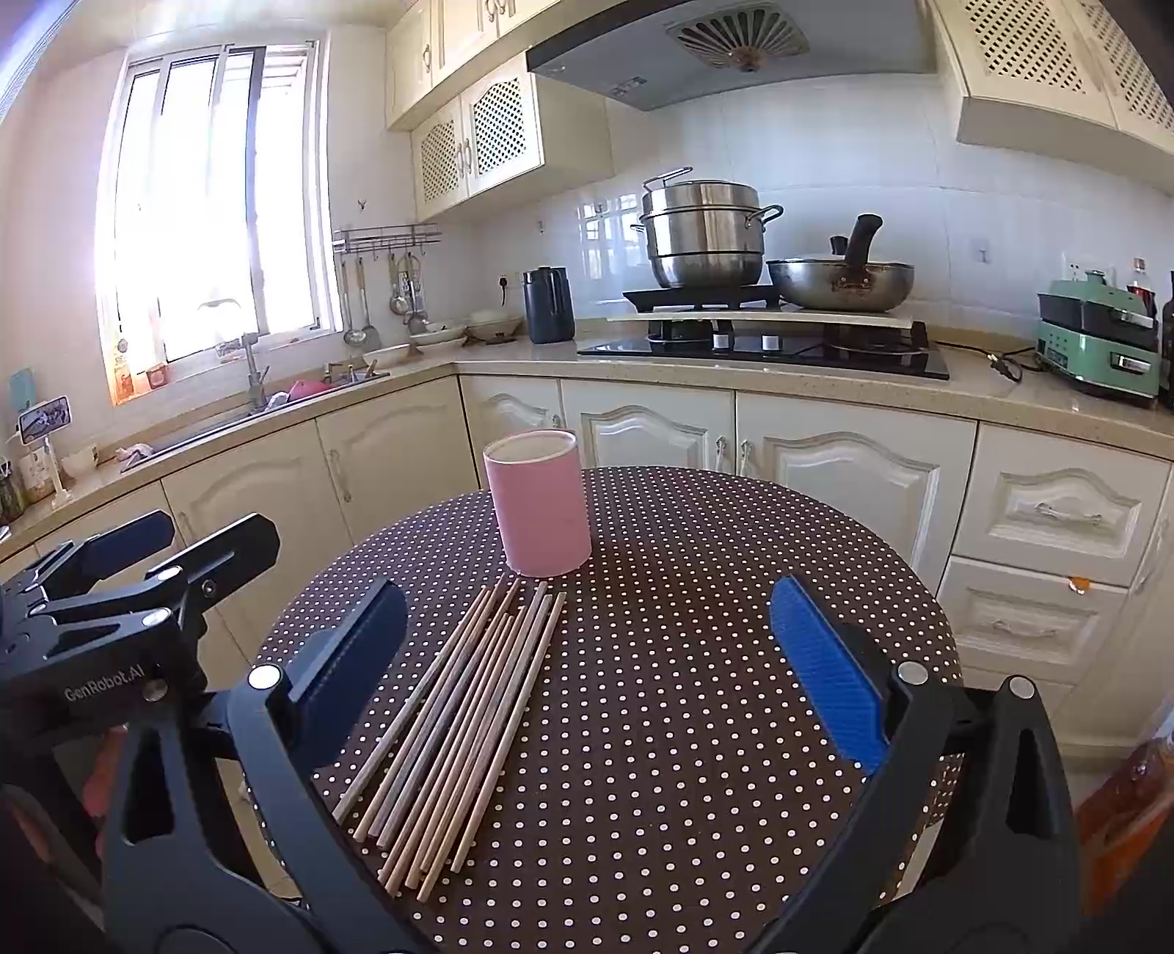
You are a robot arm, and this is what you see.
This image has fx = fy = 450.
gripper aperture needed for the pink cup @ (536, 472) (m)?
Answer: The real-world width of the pink cup @ (536, 472) is close to 0.078 metres.
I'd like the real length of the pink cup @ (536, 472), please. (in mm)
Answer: Taking its longest dimension, the pink cup @ (536, 472) measures about 135 millimetres.
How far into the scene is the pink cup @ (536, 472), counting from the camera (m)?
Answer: The distance between the lens and the pink cup @ (536, 472) is 0.357 metres.
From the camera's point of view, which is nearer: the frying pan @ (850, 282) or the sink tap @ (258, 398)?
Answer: In this photo, of the frying pan @ (850, 282) and the sink tap @ (258, 398), the one closer to the camera is the frying pan.
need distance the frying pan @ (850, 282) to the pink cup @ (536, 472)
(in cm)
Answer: Measured in 3D, the distance from the frying pan @ (850, 282) to the pink cup @ (536, 472) is 66.2 centimetres.
